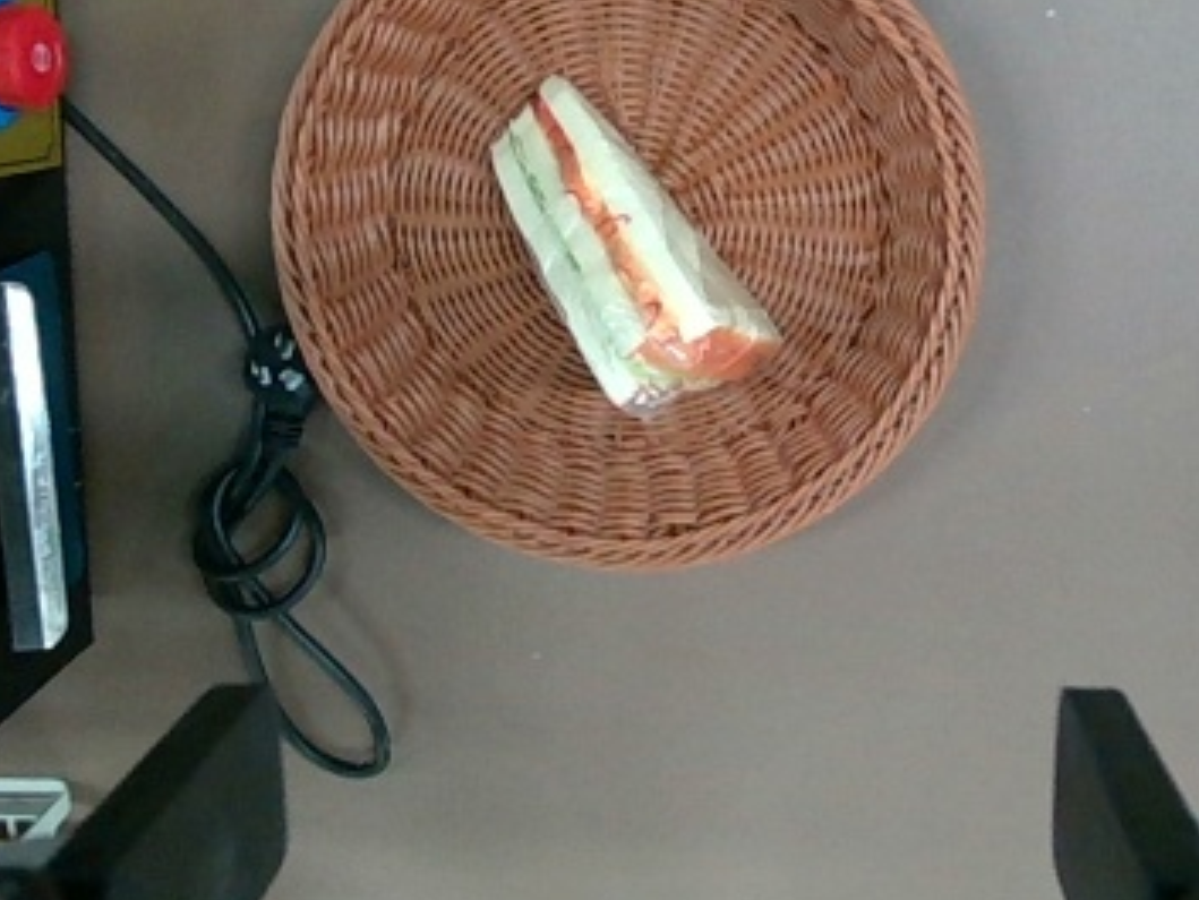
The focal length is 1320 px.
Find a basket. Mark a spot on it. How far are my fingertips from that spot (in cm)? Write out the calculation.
Where the fingertips would meet: at (679, 708), depth ~ 16.3 cm
Basket: at (837, 49), depth ~ 55.8 cm
Forward = object depth - fingertip depth = 55.8 - 16.3 = 39.5 cm
Right of the fingertips ~ 3.8 cm
Down from the fingertips ~ -15.2 cm
Straight-line distance = sqrt(forward**2 + right**2 + down**2) = sqrt(39.5**2 + 3.8**2 + (-15.2)**2) = 42.5 cm
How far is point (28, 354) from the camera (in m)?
0.510
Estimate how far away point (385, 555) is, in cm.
63.0
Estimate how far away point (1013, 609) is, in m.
0.631
